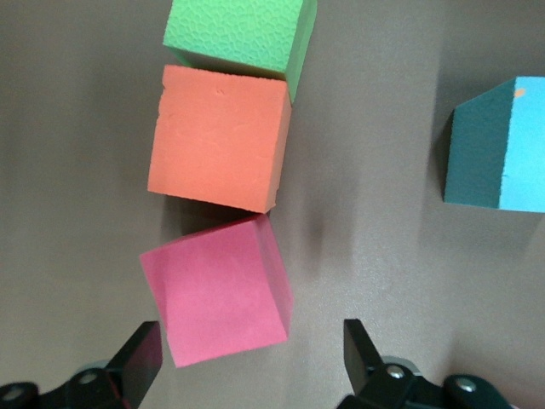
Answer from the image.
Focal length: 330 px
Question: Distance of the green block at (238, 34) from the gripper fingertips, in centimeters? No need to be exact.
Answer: I estimate 14 cm.

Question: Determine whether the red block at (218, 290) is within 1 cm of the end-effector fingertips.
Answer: No.

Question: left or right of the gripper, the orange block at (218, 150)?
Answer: My answer: left.

